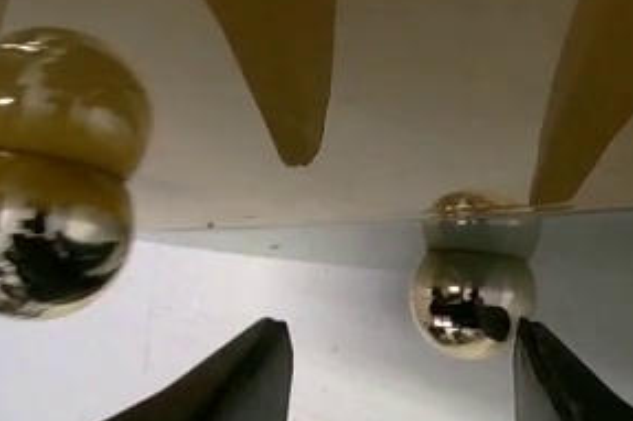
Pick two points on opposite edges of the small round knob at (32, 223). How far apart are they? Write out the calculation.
Actual span ≈ 1.9 cm
Edge pixels: (14, 316), (46, 158)
Span in the image = √((46 − 14)² + (316 − 158)²) = 161 px
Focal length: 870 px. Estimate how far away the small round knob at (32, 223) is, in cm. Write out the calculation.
Depth = focal length × actual span ÷ span in the image = 870 × 1.9 ÷ 161 = 10.3 cm
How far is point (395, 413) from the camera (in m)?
0.252
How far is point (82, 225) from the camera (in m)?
0.098
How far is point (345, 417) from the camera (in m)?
0.269
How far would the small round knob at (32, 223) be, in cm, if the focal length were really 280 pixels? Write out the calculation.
Depth = focal length × actual span ÷ span in the image = 280 × 1.9 ÷ 161 = 3.3 cm
